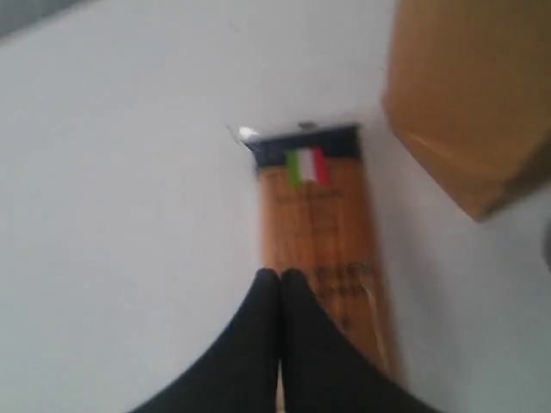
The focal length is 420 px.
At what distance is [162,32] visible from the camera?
466 mm

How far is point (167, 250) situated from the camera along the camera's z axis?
0.359 m

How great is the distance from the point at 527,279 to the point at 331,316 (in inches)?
5.77

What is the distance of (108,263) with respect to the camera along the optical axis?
36.2 cm

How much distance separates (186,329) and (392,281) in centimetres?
16.2

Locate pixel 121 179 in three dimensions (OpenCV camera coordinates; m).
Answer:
(-0.143, -0.007, 0.396)

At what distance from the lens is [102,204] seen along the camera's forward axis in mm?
388

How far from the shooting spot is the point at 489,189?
273 mm

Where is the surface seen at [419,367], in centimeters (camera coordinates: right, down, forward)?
(10.0, 12.6, 29.7)

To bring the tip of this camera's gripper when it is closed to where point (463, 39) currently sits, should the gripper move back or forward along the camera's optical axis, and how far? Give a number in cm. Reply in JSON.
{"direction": "forward", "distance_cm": 9.4}

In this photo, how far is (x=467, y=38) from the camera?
211 millimetres

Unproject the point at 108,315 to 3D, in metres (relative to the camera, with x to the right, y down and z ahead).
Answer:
(-0.134, 0.103, 0.344)

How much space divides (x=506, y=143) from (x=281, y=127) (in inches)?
7.95

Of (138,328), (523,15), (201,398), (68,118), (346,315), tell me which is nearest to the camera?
(201,398)

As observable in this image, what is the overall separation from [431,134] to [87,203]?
0.989ft

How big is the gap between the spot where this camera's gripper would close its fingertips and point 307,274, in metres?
0.190

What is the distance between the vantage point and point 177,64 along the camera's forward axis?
0.443 meters

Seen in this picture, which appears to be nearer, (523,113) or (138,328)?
(523,113)

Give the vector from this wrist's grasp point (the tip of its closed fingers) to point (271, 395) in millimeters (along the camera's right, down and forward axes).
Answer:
(-2, -1, -56)

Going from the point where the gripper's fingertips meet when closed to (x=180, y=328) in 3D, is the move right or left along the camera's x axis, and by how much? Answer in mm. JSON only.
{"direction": "left", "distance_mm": 75}

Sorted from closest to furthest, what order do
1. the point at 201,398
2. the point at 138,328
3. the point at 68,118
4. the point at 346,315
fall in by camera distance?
the point at 201,398 < the point at 346,315 < the point at 138,328 < the point at 68,118

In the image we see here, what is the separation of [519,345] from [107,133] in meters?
0.391

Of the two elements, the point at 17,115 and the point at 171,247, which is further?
the point at 17,115

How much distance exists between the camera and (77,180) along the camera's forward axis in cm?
40.3

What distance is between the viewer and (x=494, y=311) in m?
0.305

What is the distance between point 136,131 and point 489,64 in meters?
0.318

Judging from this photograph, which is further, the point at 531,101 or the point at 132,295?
the point at 132,295
